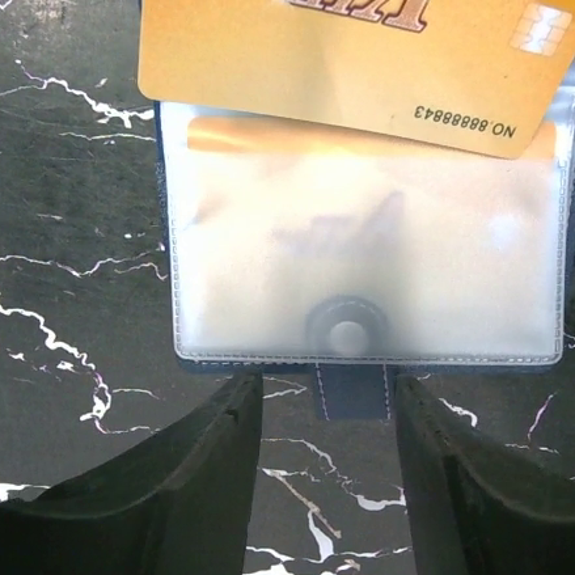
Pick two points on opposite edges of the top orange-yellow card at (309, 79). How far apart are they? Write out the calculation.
Real span ≈ 8.6 cm
Edge pixels: (139, 79), (561, 79)
Span in the image = 561 - 139 = 422 px
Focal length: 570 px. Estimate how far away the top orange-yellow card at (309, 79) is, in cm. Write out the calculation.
Depth = focal length * real span / span in the image = 570 * 8.6 / 422 = 11.6 cm
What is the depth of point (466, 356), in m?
0.138
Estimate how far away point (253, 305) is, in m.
0.136
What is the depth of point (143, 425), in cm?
17.2
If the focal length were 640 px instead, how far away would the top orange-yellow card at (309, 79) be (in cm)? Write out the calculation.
Depth = focal length * real span / span in the image = 640 * 8.6 / 422 = 13.0 cm
